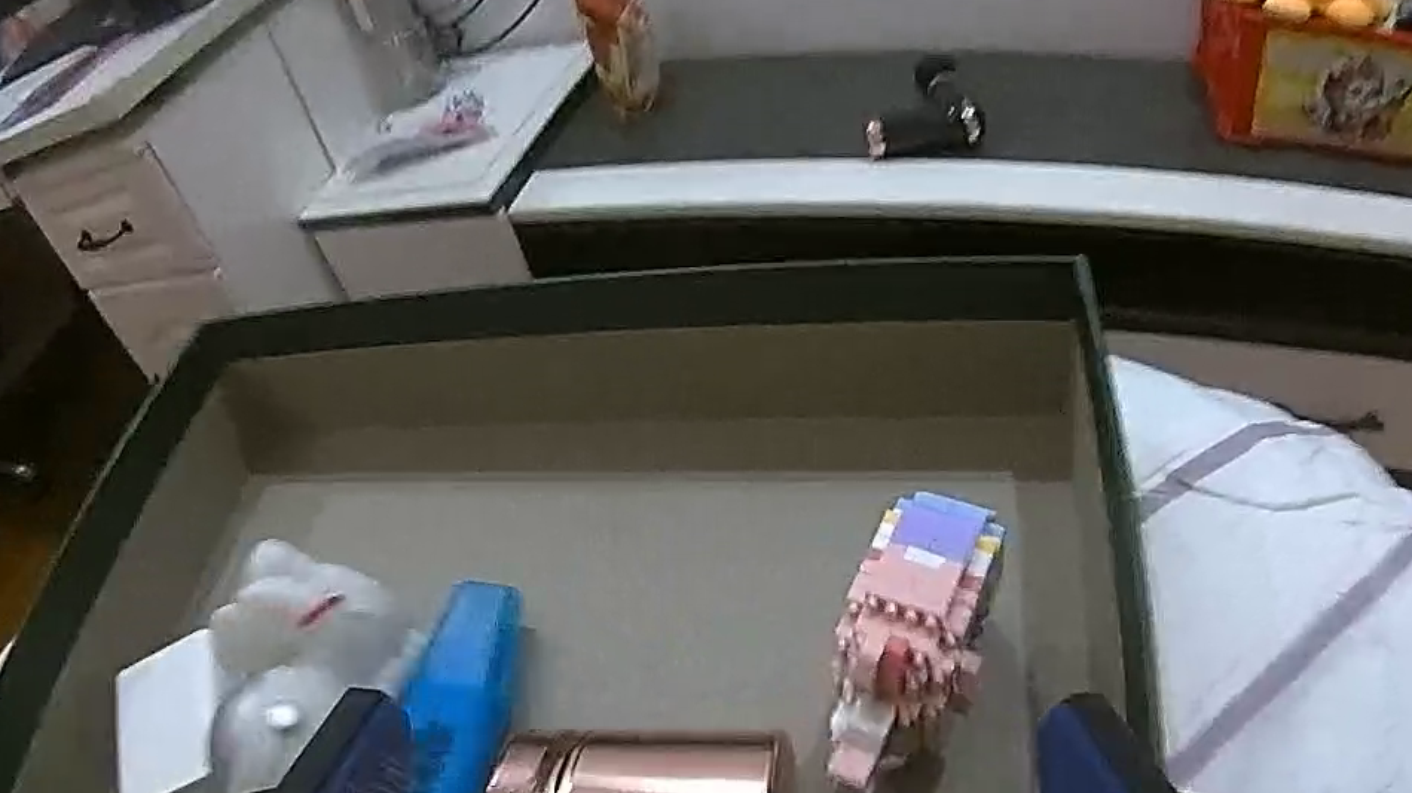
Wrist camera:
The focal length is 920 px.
Q1. How long is the pink brick toy near (923, 588) in actual size?
(A) 1.7 centimetres
(B) 3.0 centimetres
(C) 5.5 centimetres
(D) 0.9 centimetres
A1. C

Q2. What's the distance between the pink brick toy near (923, 588) and the tray near (675, 455)?
(A) 23.1 centimetres
(B) 11.4 centimetres
A2. B

Q3. Which sits closer to the camera, the pink brick toy near (923, 588) or the tray, in this frame?
(A) the tray
(B) the pink brick toy
A3. B

